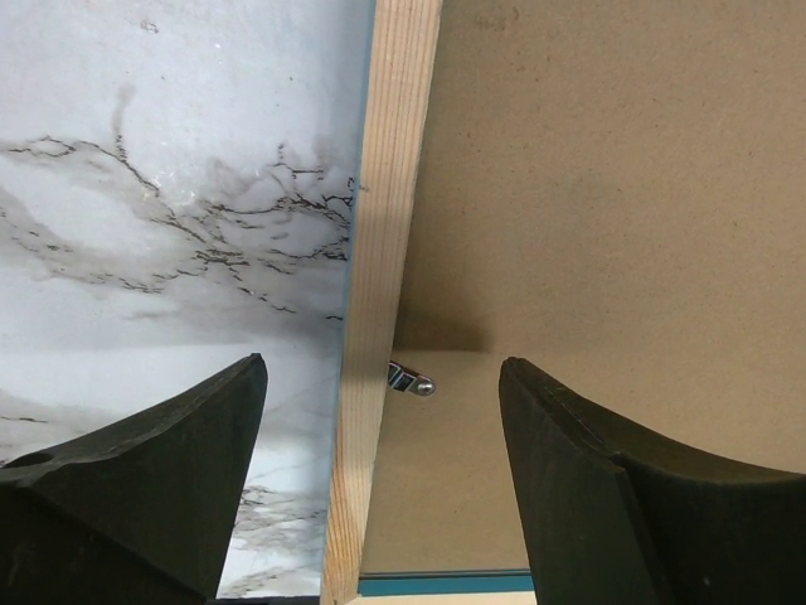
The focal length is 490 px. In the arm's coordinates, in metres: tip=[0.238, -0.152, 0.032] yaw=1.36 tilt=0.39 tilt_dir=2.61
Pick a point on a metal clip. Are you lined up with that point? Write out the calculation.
Metal clip: at (401, 378)
Where the gripper would land: (385, 370)
Error right in the picture: about 0.005 m
Error up in the picture: about -0.010 m
Picture right, in the arm's axes = (cos(yaw), sin(yaw)) = (cos(1.36), sin(1.36)) = (0.209, 0.978)
Picture up, in the arm's axes = (-sin(yaw), cos(yaw)) = (-0.978, 0.209)
Move = error right * picture right + error up * picture up = 0.005 * (0.209, 0.978) + (-0.010) * (-0.978, 0.209) = (0.011, 0.003) m
Target = tip + move = (0.238, -0.152) + (0.011, 0.003) = (0.249, -0.149) m
Length of the move = sqrt(0.011^2 + 0.003^2) = 0.011 m
Lined up (within 0.02 m)? 0.011 < 0.02, so yes
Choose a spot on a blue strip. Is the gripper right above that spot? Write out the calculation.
Blue strip: at (513, 582)
Where the gripper would land: (385, 370)
Error right in the picture: about 0.057 m
Error up in the picture: about -0.131 m
Picture right, in the arm's axes = (cos(yaw), sin(yaw)) = (cos(1.36), sin(1.36)) = (0.209, 0.978)
Picture up, in the arm's axes = (-sin(yaw), cos(yaw)) = (-0.978, 0.209)
Move = error right * picture right + error up * picture up = 0.057 * (0.209, 0.978) + (-0.131) * (-0.978, 0.209) = (0.140, 0.028) m
Target = tip + move = (0.238, -0.152) + (0.140, 0.028) = (0.378, -0.124) m
Length of the move = sqrt(0.140^2 + 0.028^2) = 0.143 m
Lined up (within 0.02 m)? 0.143 >= 0.02, so no
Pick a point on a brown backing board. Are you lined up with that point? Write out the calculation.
Brown backing board: at (608, 227)
Where the gripper would land: (385, 370)
Error right in the picture: about 0.070 m
Error up in the picture: about 0.037 m
Picture right, in the arm's axes = (cos(yaw), sin(yaw)) = (cos(1.36), sin(1.36)) = (0.209, 0.978)
Picture up, in the arm's axes = (-sin(yaw), cos(yaw)) = (-0.978, 0.209)
Move = error right * picture right + error up * picture up = 0.070 * (0.209, 0.978) + 0.037 * (-0.978, 0.209) = (-0.022, 0.076) m
Target = tip + move = (0.238, -0.152) + (-0.022, 0.076) = (0.216, -0.076) m
Length of the move = sqrt((-0.022)^2 + 0.076^2) = 0.079 m
Lined up (within 0.02 m)? 0.079 >= 0.02, so no
